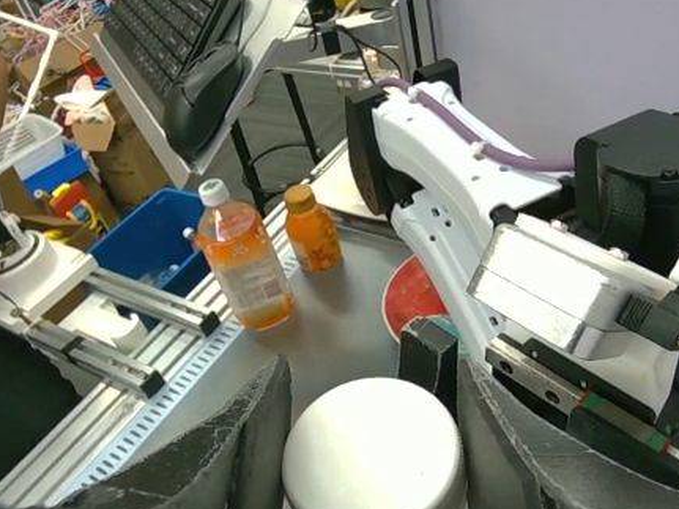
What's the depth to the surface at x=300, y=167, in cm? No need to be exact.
260 centimeters
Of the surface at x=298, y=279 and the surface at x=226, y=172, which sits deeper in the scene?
the surface at x=226, y=172
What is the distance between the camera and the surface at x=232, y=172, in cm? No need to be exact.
272 centimeters
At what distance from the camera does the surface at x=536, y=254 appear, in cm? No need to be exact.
17 centimeters
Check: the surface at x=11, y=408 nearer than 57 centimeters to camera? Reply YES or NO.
NO
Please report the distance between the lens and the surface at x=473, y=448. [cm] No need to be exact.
12 centimeters
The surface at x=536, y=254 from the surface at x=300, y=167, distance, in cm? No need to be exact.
247 centimeters
